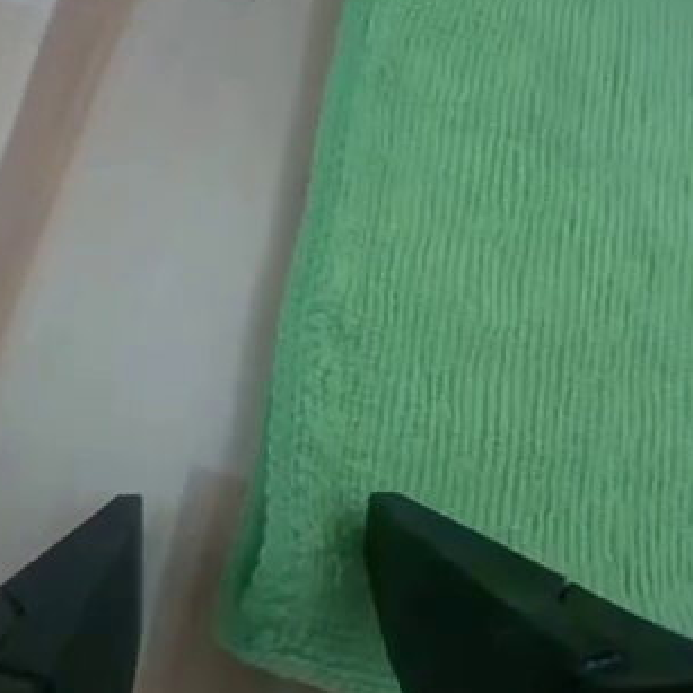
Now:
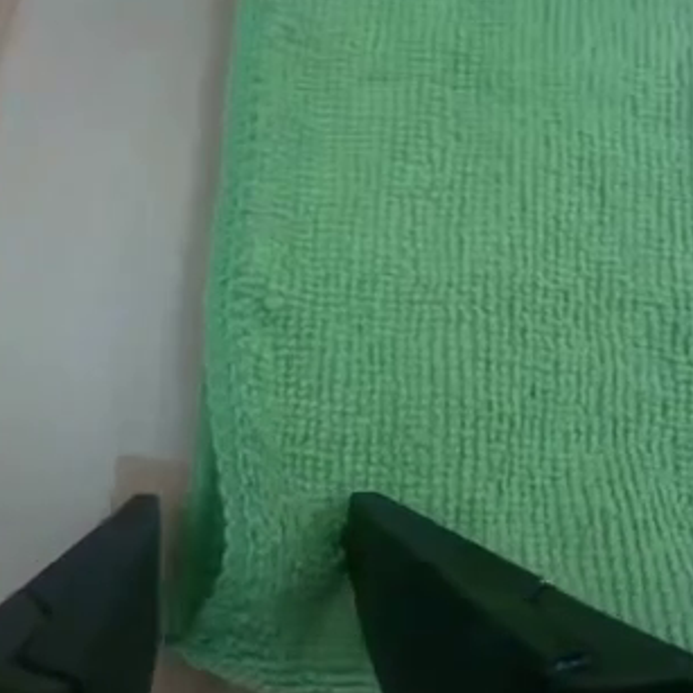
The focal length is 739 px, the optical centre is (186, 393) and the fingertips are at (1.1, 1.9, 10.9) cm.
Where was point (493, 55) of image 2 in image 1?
[564, 120]
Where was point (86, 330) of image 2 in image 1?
[166, 344]
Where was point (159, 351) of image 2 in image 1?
[234, 370]
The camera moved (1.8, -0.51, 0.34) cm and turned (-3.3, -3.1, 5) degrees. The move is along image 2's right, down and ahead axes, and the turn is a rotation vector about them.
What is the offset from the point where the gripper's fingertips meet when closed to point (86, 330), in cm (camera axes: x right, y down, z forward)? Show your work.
In image 1: (166, 344)
Lens distortion: small
Corrected for the turn = (166, 344) rotated by (3.3, 3.1, -5) degrees = (200, 301)
Disparity in x = 200 - 86 = 114 px
Pixels from centre = 200 - 186 = 14 px
Depth = (focal length · move right - pixels from centre · move ahead) / disparity = (739 · 1.8 - 14 · 0.34) / 114 = (1330.2 - 4.76) / 114 = 1325.44 / 114 = 11.6 cm
Right of the camera = (x - centre x) · depth / focal length = (86 - 186) · 11.6 / 739 = -1.6 cm
Down from the camera = (y - centre y) · depth / focal length = (330 - 393) · 11.6 / 739 = -1.0 cm
Offset = (right, down, depth) - fingertips = (-1.6, -1.0, 11.6) - (1.1, 1.9, 10.9) = (-2.7, -2.9, 0.7) cm
Is that point where the fingertips would close? no
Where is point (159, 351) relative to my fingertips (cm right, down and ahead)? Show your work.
In image 1: (234, 370)
Lens distortion: small
Corrected for the turn = (234, 370) rotated by (3.3, 3.1, -5) degrees = (270, 321)
Disparity in x = 270 - 159 = 111 px
Pixels from centre = 270 - 186 = 84 px
Depth = (focal length · move right - pixels from centre · move ahead) / disparity = (739 · 1.8 - 84 · 0.34) / 111 = (1330.2 - 28.56) / 111 = 1301.64 / 111 = 11.7 cm
Right of the camera = (x - centre x) · depth / focal length = (159 - 186) · 11.7 / 739 = -0.4 cm
Down from the camera = (y - centre y) · depth / focal length = (351 - 393) · 11.7 / 739 = -0.7 cm
Offset = (right, down, depth) - fingertips = (-0.4, -0.7, 11.7) - (1.1, 1.9, 10.9) = (-1.5, -2.6, 0.8) cm
Is that point where the fingertips would close? no
